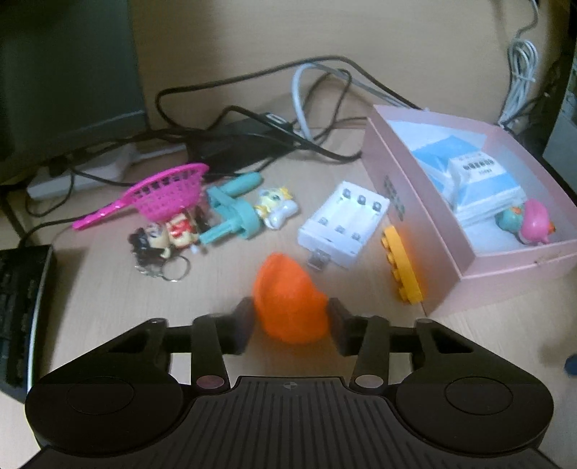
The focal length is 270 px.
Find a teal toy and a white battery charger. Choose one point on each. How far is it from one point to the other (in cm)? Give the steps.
Teal toy: at (230, 210), depth ≈ 20.5 cm
White battery charger: at (342, 221), depth ≈ 20.4 cm
Difference in the image plane ≈ 8.7 cm
Depth difference = 20.5 - 20.4 = 0.1 cm
Distance = √(difference in the image plane² + depth difference²) = √(8.7² + 0.1²) = 8.7 cm
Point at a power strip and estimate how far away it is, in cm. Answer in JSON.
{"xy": [107, 169], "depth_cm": 25.8}
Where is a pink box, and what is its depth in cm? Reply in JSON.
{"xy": [505, 267], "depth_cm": 12.0}
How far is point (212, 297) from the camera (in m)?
0.18
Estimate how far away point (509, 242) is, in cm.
20.3
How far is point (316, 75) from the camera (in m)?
0.28
